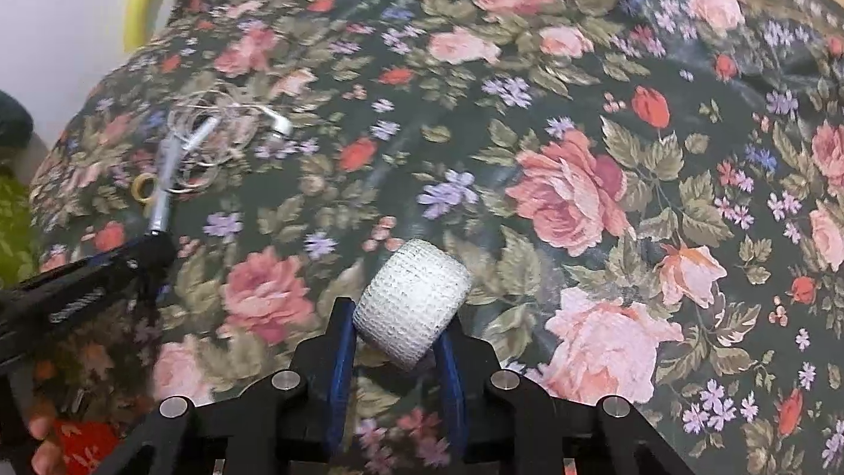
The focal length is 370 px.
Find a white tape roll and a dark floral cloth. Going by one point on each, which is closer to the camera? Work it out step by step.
White tape roll: at (417, 292), depth ~ 10.1 cm
Dark floral cloth: at (630, 122), depth ~ 16.0 cm
Comparison: 10.1 < 16.0
Closer: white tape roll
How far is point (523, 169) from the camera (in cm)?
16.7
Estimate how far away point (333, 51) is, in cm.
25.9
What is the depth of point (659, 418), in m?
0.10
